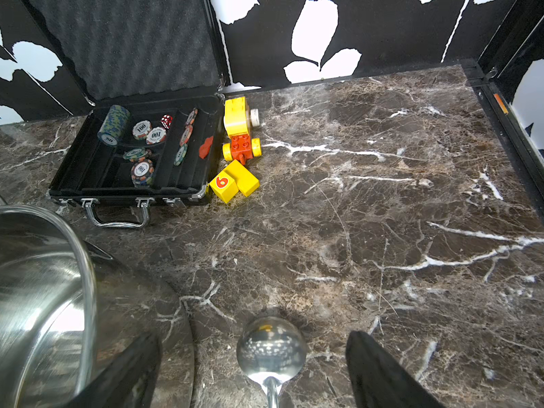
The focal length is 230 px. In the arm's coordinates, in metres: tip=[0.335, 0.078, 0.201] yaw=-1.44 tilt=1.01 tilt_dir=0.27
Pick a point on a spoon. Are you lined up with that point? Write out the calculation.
Spoon: at (272, 350)
Going straight down, the gripper lands at: (284, 347)
Offset right in the image ≈ -0.012 m
Offset up in the image ≈ -0.002 m
Image right, in the arm's axes = (cos(yaw), sin(yaw)) = (cos(-1.44), sin(-1.44)) = (0.130, -0.991)
Image up, in the arm's axes = (-sin(yaw), cos(yaw)) = (0.991, 0.130)
Move = offset right · image right + offset up · image up = -0.012 · (0.130, -0.991) + (-0.002) · (0.991, 0.130) = (-0.004, 0.012) m
New position = tip + move = (0.335, 0.078) + (-0.004, 0.012) = (0.331, 0.090) m
Length of the move = √((-0.004)² + 0.012²) = 0.013 m
Lined up (within 0.02 m)? 0.013 < 0.02, so yes
